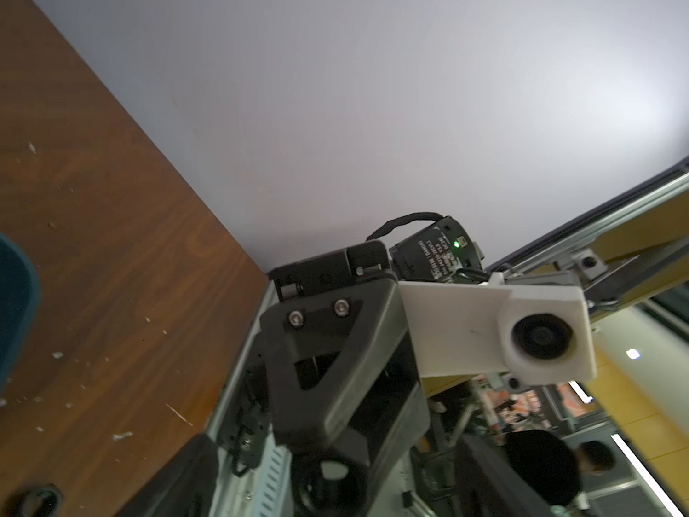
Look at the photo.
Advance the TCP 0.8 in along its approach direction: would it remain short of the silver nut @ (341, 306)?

Yes.

